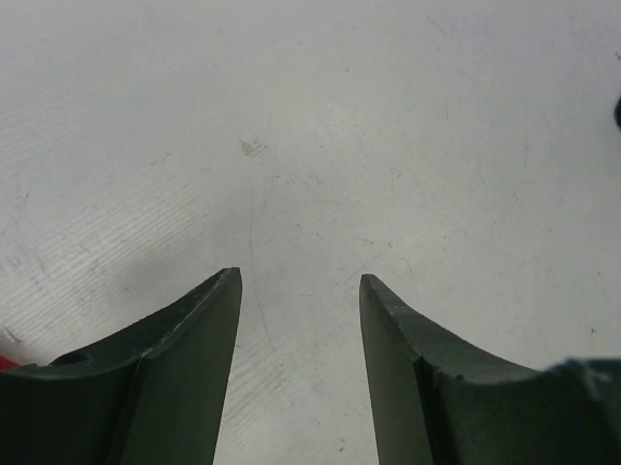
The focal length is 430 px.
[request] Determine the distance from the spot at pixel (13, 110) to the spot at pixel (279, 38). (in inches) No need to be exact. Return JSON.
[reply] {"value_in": 7}
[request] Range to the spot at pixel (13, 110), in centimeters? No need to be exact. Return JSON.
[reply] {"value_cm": 26}
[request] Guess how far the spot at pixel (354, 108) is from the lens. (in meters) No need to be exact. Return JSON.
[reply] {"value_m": 0.35}
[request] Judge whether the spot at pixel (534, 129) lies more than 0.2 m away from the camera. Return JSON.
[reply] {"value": true}
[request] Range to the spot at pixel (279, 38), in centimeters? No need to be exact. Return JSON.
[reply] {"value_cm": 33}
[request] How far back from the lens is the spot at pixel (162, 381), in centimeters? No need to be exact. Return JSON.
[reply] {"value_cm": 8}
